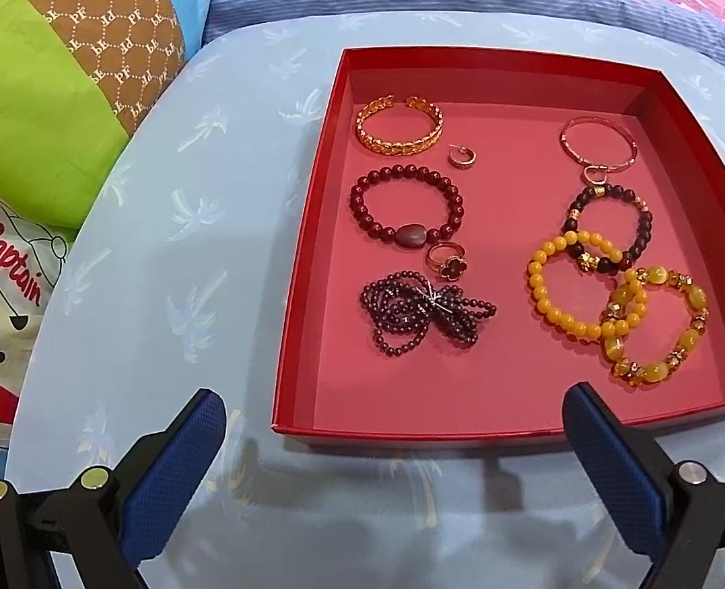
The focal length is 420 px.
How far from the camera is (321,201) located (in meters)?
0.204

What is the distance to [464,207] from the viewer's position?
233mm

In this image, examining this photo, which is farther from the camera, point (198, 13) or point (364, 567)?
point (198, 13)

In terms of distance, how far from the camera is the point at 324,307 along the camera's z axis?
0.691 ft

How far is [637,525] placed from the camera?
6.1cm

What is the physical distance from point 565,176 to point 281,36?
326mm

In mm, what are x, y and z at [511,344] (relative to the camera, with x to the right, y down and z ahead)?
(71, 25, 190)

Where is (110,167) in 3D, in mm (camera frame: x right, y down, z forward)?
(-227, -108, 308)

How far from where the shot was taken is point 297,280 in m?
0.168

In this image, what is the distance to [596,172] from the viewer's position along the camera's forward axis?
0.235 meters

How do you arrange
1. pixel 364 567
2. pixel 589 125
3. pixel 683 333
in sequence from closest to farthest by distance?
pixel 364 567, pixel 683 333, pixel 589 125

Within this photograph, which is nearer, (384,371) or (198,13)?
(384,371)

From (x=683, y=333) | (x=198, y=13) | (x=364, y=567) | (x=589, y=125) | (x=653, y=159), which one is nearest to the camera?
(x=364, y=567)

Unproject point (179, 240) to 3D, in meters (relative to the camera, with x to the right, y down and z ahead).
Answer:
(-0.118, -0.033, 0.247)

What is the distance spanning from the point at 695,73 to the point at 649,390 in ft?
1.279

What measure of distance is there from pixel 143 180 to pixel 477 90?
10.34 inches

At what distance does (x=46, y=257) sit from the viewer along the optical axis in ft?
0.911

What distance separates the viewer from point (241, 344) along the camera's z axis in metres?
0.208

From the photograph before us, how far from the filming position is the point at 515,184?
23.7 cm

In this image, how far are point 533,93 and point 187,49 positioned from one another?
1.238 feet

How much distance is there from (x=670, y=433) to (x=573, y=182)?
16.4 cm

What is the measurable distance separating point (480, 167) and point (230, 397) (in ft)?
0.654

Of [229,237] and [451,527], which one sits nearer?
[451,527]
